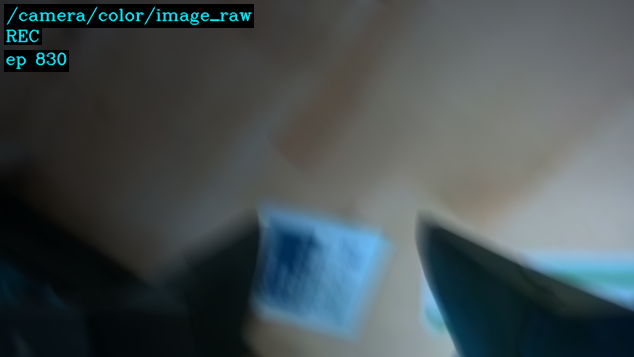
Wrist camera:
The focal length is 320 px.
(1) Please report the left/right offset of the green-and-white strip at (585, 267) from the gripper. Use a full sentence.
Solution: I need to move sideways to line up with the green-and-white strip at (585, 267), and the move is 9.8 centimetres right.
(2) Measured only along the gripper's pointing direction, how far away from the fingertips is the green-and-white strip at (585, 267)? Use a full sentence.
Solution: Counting only the direction the gripper points, the green-and-white strip at (585, 267) is ahead of the jaw tips by 1.3 centimetres.
